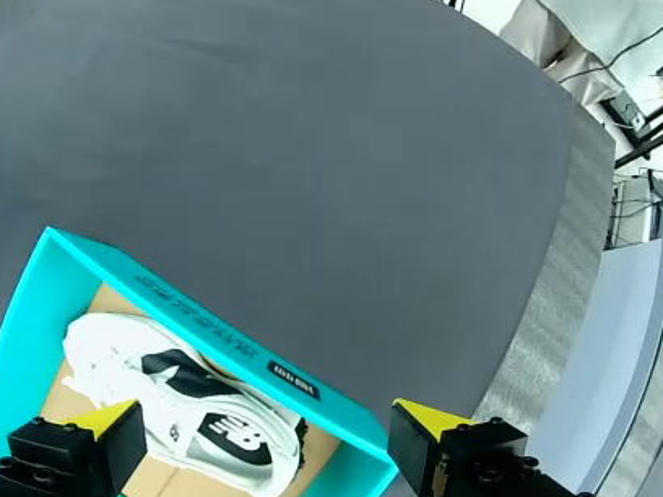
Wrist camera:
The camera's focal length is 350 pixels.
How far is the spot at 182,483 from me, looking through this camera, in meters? 0.321 m.
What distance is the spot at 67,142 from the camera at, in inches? 15.2 in.
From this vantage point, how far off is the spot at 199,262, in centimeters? 37.7 cm.
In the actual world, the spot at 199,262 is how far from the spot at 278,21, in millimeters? 391 mm.
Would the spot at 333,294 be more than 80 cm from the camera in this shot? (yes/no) No.
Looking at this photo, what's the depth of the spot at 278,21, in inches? 17.8 in.
